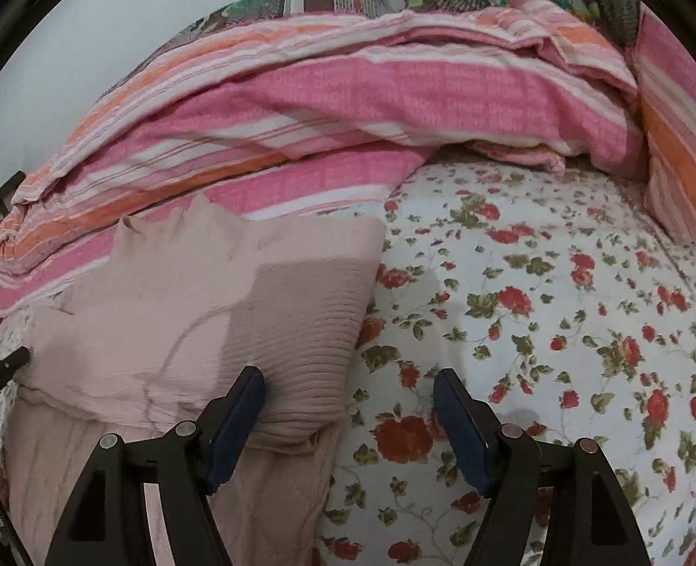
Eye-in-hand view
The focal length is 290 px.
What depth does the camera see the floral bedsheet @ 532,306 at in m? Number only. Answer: 0.133
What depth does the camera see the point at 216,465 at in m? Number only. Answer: 0.061
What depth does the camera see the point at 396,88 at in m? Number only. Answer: 0.207
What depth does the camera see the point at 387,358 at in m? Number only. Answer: 0.129
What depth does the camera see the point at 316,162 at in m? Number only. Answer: 0.270
